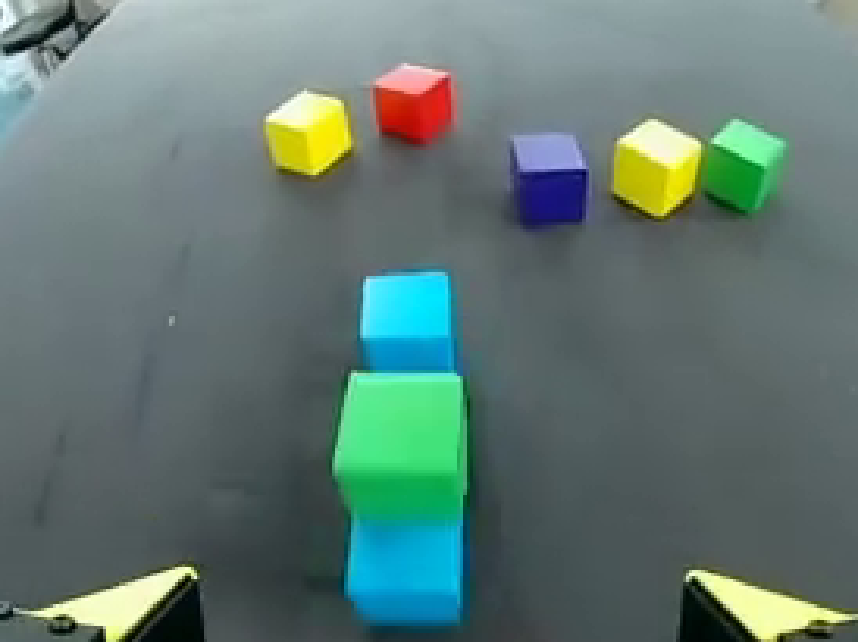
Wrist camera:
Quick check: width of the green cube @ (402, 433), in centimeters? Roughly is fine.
3
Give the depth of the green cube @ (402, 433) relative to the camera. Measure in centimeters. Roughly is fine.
16
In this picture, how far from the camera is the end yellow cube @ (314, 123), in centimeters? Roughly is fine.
31
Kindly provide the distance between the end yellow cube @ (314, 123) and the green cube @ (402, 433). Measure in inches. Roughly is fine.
8
